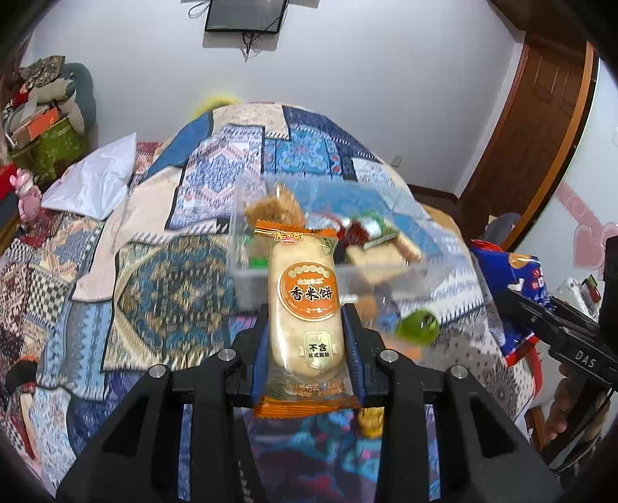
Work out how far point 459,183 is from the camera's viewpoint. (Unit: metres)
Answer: 1.927 metres
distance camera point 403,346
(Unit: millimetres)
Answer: 225 millimetres
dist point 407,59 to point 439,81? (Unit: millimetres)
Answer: 317 millimetres
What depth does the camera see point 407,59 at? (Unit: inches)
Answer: 41.7 inches
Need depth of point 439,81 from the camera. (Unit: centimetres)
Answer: 117.6 centimetres
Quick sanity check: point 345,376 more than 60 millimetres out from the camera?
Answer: yes
